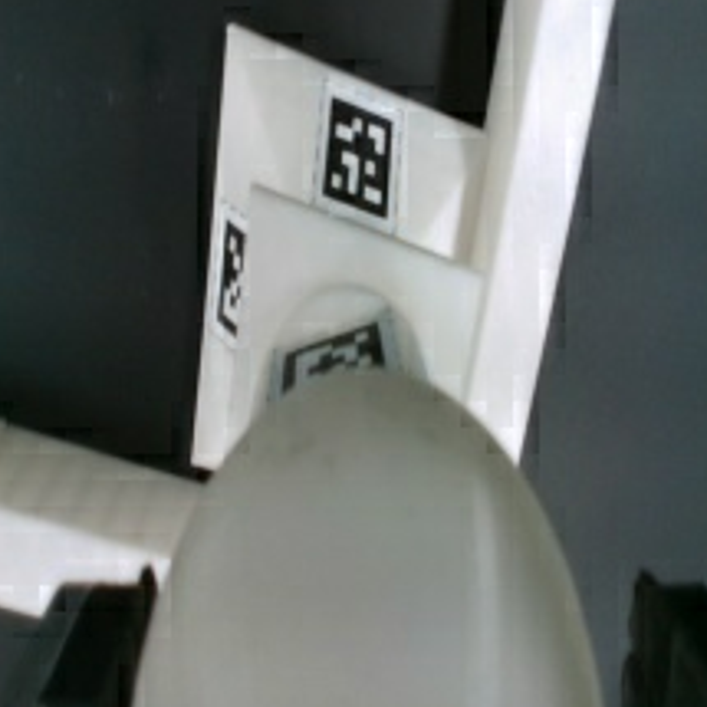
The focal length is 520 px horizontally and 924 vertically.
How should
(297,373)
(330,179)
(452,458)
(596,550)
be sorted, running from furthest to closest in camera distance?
(596,550)
(330,179)
(297,373)
(452,458)

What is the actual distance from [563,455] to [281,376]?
0.145 metres

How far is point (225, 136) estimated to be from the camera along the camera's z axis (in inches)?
6.45

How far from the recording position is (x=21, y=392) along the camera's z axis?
0.186 meters

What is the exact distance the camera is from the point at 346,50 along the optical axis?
0.171 m

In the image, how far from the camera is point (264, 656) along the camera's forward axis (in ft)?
0.168

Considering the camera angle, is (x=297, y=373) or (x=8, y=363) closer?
(x=297, y=373)

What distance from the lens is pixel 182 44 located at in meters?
0.167

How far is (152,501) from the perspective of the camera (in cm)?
18.8

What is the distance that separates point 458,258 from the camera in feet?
0.568

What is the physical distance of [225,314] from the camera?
17.2 centimetres

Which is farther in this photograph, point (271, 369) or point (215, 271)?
point (215, 271)

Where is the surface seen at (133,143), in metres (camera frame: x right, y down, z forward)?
(-0.073, -0.039, 0.172)

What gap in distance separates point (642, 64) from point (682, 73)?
0.050 ft

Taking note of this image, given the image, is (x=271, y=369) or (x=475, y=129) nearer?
(x=271, y=369)

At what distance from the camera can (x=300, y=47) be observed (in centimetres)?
17.0

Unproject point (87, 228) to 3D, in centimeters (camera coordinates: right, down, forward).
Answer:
(-9.0, -2.4, 17.7)

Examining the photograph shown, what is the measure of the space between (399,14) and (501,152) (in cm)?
4.3

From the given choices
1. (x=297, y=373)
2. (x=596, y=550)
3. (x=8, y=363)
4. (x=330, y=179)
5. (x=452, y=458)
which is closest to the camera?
(x=452, y=458)

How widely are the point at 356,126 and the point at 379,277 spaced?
0.168 ft

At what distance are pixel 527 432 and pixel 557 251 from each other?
5.9 cm

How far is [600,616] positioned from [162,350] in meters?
0.189

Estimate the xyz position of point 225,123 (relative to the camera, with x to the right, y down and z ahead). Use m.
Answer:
(-0.040, -0.041, 0.163)
